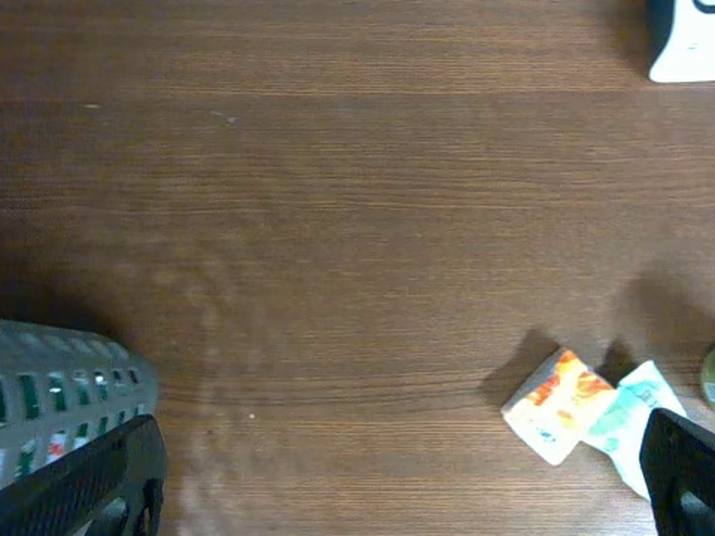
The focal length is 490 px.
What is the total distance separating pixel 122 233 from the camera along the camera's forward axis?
440mm

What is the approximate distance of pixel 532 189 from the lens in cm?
40.6

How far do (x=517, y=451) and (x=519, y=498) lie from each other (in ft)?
0.12

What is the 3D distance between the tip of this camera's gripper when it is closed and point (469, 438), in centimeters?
32.0

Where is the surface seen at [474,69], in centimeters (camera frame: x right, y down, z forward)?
(10.5, -17.9, 42.5)

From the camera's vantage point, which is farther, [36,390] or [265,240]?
[265,240]

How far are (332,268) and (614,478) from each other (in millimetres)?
287

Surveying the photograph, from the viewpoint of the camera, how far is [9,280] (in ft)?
1.46

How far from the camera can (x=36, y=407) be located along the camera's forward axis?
259 mm

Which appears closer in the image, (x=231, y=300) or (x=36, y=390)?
(x=36, y=390)

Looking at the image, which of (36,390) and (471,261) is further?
(471,261)

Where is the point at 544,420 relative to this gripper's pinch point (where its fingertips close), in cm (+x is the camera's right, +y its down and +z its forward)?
(13.3, 8.2, 25.8)

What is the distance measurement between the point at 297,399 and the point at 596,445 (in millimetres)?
239

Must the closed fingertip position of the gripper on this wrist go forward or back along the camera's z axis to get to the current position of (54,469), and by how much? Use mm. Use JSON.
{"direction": "back", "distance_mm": 19}

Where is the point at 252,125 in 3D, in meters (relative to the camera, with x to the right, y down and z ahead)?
(-0.092, -0.127, 0.441)

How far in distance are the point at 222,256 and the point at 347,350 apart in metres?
0.13

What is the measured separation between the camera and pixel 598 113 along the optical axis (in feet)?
1.34

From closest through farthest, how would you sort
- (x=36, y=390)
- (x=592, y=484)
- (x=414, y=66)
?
(x=36, y=390), (x=592, y=484), (x=414, y=66)

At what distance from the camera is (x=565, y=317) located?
389 millimetres

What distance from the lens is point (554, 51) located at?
419 mm

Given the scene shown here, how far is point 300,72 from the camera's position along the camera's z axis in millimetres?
442

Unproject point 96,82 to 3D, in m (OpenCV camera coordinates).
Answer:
(-0.236, -0.169, 0.463)

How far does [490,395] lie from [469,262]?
0.364 feet

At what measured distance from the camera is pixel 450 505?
0.38m

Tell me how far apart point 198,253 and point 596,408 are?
13.67 inches

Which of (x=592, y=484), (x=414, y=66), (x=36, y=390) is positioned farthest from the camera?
(x=414, y=66)

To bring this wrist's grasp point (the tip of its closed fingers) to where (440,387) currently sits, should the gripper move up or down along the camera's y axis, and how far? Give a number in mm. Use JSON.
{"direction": "down", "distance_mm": 65}
